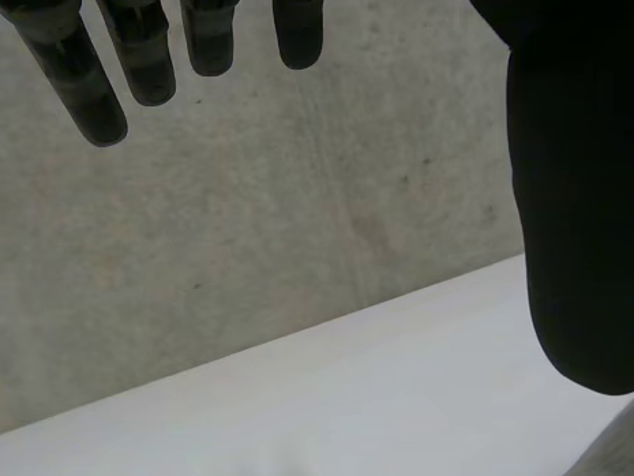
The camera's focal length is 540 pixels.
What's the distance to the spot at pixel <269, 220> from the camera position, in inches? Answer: 27.6
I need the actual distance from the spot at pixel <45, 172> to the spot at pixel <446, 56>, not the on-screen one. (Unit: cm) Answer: 53.6
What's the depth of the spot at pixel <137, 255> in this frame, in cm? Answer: 66.7
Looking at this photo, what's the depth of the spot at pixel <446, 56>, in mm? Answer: 742
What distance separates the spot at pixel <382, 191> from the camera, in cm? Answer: 73.3
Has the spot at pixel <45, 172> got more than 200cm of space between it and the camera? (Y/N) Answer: N
